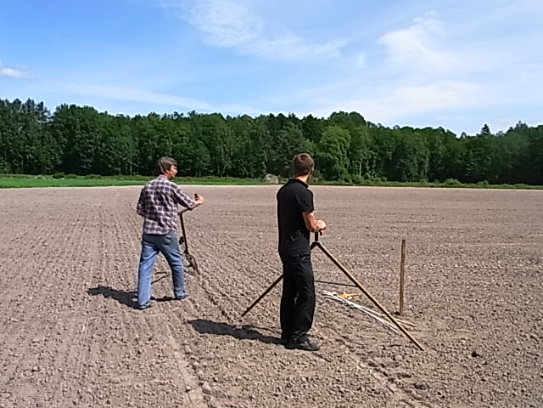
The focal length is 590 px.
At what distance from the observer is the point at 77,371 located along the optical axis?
226 inches

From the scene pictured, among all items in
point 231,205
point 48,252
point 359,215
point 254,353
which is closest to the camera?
point 254,353

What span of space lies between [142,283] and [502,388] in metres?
4.91

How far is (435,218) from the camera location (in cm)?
2577

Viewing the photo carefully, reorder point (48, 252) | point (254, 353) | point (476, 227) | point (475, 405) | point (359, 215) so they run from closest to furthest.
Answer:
1. point (475, 405)
2. point (254, 353)
3. point (48, 252)
4. point (476, 227)
5. point (359, 215)

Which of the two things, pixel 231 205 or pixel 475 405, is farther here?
pixel 231 205

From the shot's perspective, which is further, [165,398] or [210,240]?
[210,240]

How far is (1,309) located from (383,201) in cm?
3484

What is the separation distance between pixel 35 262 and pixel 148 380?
7.37 metres

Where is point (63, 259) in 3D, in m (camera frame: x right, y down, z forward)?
(-4.34, 1.16, 12.33)

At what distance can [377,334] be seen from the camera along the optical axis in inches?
281

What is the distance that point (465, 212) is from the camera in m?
30.5

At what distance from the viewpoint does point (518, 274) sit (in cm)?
1145

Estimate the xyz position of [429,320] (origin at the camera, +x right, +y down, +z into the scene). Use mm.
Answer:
(2111, 1545, 7891)

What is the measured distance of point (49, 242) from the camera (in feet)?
49.0

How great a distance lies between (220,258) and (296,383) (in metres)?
7.50

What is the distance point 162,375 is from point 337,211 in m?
23.9

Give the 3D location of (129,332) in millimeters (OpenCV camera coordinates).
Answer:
(-1706, 1543, 7102)

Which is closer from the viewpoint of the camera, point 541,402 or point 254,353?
point 541,402

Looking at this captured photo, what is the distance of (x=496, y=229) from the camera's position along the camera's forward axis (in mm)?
20922

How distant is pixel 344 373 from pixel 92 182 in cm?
7813

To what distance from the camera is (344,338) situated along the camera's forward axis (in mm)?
6969

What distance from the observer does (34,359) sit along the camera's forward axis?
6.14 meters
